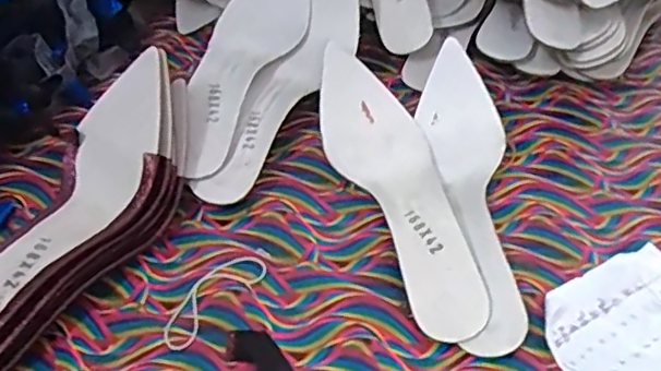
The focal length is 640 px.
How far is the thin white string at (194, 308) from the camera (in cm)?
45.7
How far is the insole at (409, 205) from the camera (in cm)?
49.0
